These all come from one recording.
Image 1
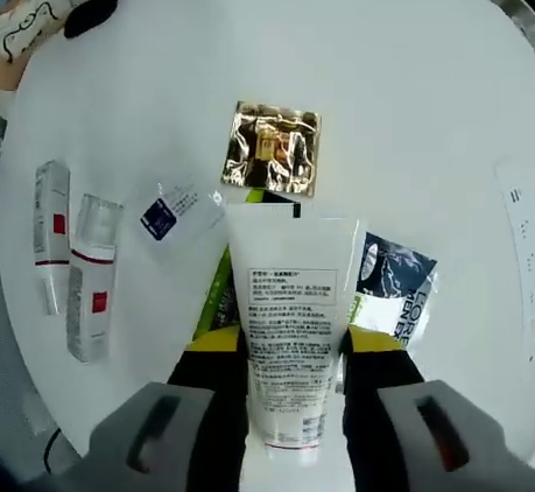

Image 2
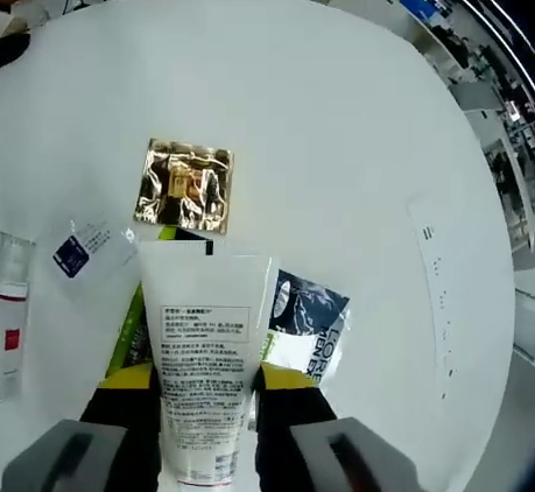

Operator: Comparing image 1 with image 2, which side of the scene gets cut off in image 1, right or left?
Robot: right
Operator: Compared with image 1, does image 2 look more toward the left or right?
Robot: right
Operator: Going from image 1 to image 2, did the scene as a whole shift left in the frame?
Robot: yes
